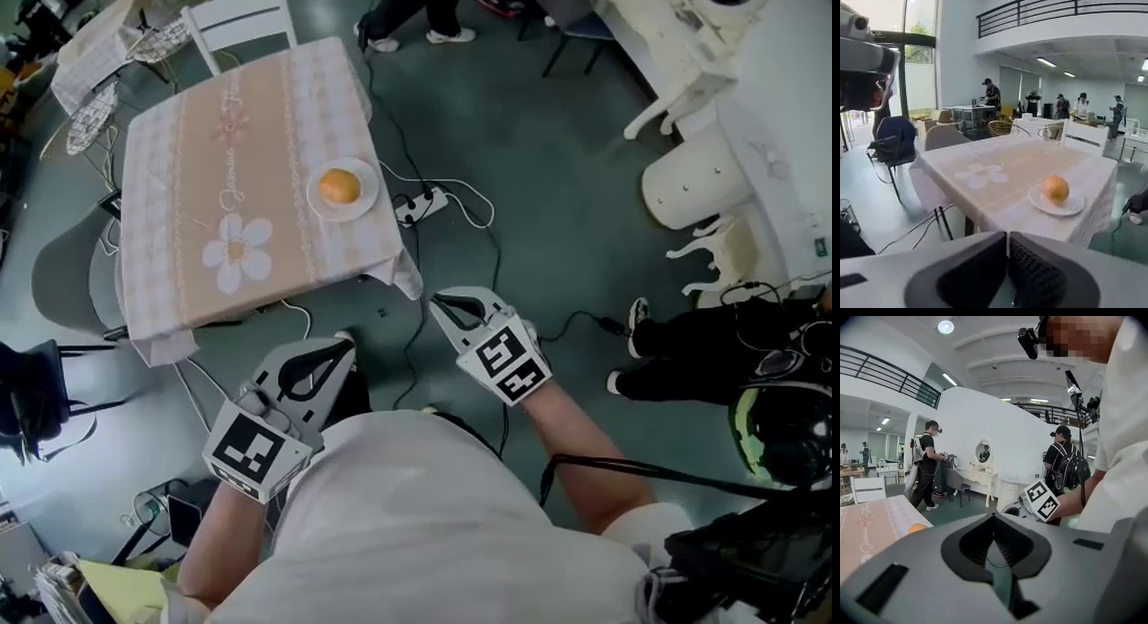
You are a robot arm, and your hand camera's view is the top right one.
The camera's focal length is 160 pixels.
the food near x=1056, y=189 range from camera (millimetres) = 379
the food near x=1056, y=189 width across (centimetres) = 7.5
